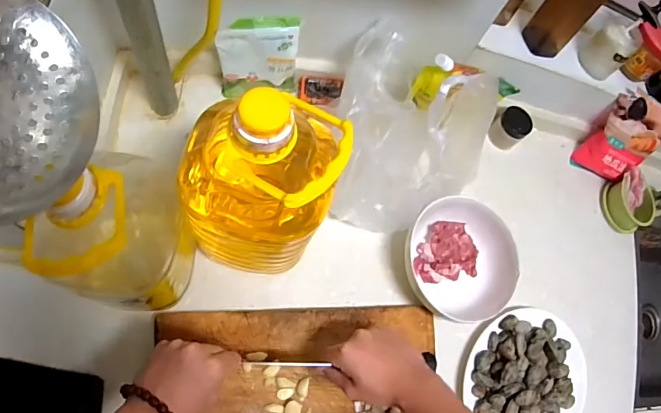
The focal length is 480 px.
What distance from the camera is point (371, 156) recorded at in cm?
59.0

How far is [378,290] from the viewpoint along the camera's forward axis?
68.2cm

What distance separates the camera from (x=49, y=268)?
1.050 feet

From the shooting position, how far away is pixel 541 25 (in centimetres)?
65.1

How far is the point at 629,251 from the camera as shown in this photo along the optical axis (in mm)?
798

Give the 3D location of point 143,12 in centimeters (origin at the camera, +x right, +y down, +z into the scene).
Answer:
(-20.2, -23.3, 48.8)

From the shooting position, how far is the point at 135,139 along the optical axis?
68.5 centimetres

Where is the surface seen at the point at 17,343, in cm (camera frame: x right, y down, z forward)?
(-45.1, 18.4, 55.9)

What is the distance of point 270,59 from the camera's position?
0.667 metres

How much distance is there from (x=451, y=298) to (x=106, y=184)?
1.550 feet

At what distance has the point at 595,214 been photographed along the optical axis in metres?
0.807

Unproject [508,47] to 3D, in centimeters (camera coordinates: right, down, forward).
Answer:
(28.4, -25.8, 68.7)

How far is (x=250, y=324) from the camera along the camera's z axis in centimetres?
61.8

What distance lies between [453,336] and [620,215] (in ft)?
1.428

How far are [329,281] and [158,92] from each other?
1.215 feet
